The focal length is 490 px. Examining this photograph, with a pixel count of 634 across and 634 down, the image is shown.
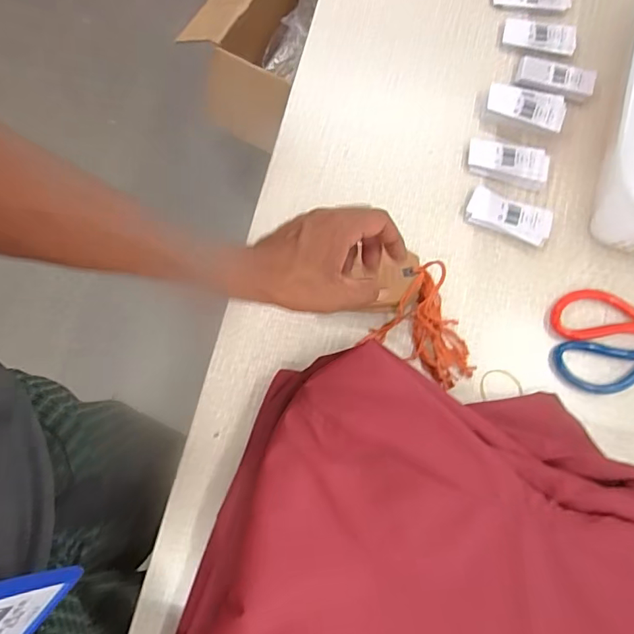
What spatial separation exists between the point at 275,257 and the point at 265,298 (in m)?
0.032

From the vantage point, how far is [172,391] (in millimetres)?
1276

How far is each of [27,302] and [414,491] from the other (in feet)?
3.917

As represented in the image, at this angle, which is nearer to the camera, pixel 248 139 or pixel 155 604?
pixel 155 604

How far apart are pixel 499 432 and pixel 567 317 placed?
17.1 centimetres

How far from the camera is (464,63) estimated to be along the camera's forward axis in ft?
1.875

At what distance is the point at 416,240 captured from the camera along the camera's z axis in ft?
1.714

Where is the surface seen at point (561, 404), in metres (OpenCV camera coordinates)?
(0.234, 0.084, 0.466)

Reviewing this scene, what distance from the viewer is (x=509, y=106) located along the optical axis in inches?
21.27

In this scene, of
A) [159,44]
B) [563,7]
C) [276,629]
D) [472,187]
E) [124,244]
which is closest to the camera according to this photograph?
[124,244]

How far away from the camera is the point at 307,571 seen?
1.203ft

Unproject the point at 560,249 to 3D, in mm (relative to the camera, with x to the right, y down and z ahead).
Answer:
(260, -72, 520)

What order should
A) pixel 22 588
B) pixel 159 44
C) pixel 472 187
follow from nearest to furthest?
pixel 22 588 < pixel 472 187 < pixel 159 44

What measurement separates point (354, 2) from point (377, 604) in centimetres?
65.4

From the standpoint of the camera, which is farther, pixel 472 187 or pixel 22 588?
pixel 472 187

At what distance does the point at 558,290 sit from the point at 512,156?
0.156 metres

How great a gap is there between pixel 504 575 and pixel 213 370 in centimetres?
30.6

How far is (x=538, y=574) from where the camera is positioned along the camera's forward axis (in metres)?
0.361

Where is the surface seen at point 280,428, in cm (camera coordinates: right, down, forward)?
(-3.0, 9.3, 40.4)

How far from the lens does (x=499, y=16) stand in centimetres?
58.9

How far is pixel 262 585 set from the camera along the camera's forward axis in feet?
1.195

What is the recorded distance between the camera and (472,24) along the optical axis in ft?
1.937

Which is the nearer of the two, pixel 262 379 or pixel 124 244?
pixel 124 244
